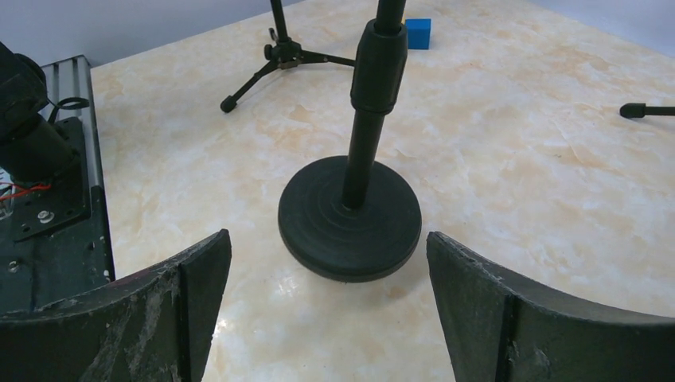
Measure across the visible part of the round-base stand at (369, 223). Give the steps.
Real size ≈ 10.6 cm
Edges: (279, 207), (419, 232)
Size in pixels = √((419 − 279)² + (232 − 207)²) = 142 px
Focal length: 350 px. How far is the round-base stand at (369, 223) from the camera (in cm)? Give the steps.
Depth = focal length × real size ÷ size in pixels = 350 × 10.6 ÷ 142 = 26.1 cm
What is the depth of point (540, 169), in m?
0.348
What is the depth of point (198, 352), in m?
0.112
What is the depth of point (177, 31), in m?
0.633
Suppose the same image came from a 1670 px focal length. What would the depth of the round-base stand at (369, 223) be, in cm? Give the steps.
Depth = focal length × real size ÷ size in pixels = 1670 × 10.6 ÷ 142 = 124.7 cm
